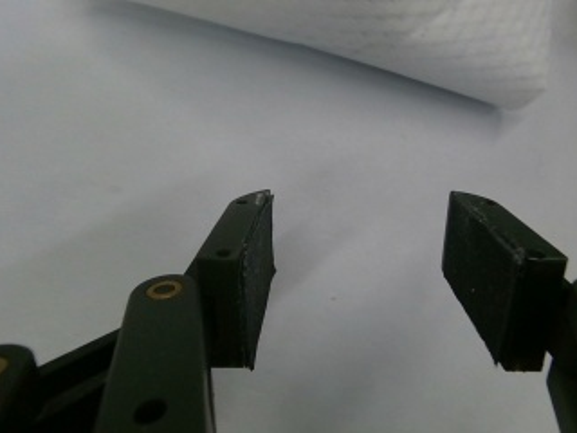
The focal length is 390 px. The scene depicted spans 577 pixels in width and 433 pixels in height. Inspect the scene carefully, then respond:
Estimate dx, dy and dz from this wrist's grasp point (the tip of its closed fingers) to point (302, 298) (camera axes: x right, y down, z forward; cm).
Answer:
(-1.4, 2.7, 2.8)

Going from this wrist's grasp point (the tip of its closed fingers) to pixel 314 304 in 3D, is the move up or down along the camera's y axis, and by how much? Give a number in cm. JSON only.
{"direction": "down", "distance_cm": 2.9}

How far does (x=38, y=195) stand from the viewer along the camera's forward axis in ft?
0.435

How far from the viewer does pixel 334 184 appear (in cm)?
15.5

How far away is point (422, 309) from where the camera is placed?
145 mm

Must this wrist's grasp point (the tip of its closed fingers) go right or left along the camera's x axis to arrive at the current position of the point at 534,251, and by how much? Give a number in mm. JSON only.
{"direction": "right", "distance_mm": 26}

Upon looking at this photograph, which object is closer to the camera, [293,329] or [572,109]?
[293,329]

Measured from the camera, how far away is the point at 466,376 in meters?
0.140

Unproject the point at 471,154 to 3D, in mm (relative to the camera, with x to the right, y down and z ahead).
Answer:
(85, -29, 174)

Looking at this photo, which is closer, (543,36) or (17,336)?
(17,336)

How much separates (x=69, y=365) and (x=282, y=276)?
8.1 cm

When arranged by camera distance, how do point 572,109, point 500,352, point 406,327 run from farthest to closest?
point 572,109, point 406,327, point 500,352

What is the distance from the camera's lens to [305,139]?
15.9cm

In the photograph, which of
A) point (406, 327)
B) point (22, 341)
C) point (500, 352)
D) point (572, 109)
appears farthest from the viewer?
point (572, 109)

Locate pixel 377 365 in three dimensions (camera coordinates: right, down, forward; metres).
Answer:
(0.032, 0.052, 0.135)

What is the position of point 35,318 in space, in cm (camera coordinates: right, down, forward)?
(-7.4, 3.0, 12.1)

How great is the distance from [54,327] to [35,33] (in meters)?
0.107

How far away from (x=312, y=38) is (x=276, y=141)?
4.1 cm

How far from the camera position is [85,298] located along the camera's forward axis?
125 mm

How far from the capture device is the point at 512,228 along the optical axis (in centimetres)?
7.7

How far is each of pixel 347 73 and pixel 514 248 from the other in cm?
12.6

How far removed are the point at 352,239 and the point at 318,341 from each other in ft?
0.132

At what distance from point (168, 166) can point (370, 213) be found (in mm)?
78

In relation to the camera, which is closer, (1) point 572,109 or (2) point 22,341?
(2) point 22,341

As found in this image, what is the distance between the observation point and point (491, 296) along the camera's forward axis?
77 mm

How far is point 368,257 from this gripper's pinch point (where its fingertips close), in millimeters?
41

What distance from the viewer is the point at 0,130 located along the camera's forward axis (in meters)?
0.137
